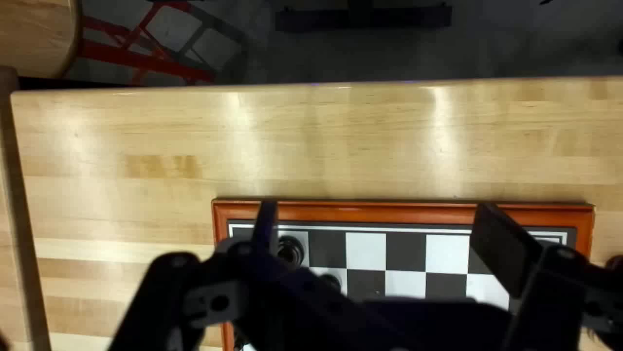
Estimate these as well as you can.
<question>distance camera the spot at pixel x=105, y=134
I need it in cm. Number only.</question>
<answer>40.9</answer>
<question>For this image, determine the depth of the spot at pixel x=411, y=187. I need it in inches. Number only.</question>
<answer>14.4</answer>
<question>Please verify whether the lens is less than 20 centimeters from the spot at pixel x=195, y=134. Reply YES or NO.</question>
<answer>NO</answer>
